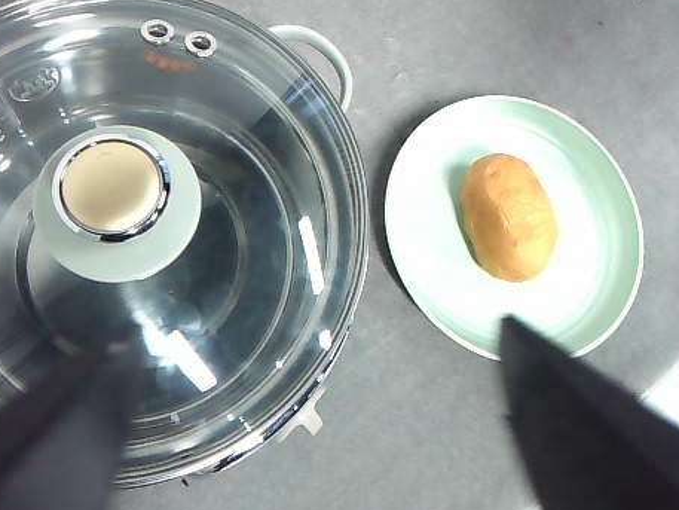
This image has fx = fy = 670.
**Question:** Range to the potato?
1. 18.5 inches
2. 34.3 inches
**Answer:** 1. 18.5 inches

**Question:** open gripper how much for the potato?
1. 3.5 inches
2. 2.5 inches
3. 7.1 inches
4. 5.0 inches
**Answer:** 2. 2.5 inches

**Question:** Tell me how long the potato is, end to end.
1. 8.8 inches
2. 13.8 inches
3. 5.7 inches
4. 3.6 inches
**Answer:** 4. 3.6 inches

